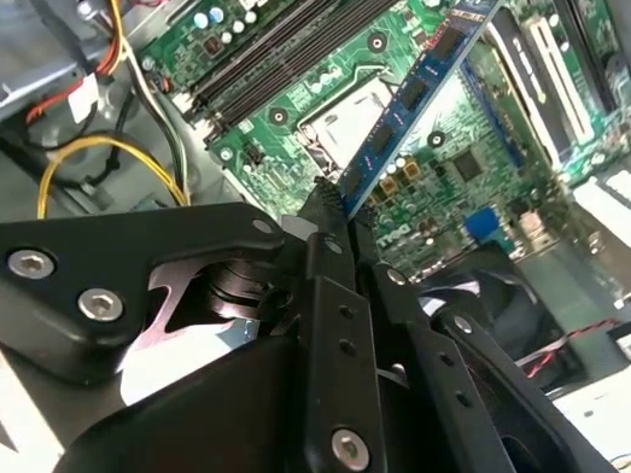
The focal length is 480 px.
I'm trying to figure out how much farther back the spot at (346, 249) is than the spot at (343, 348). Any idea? 1.7 inches
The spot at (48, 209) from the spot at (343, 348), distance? 11.8 inches
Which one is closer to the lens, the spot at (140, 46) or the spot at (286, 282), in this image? The spot at (286, 282)
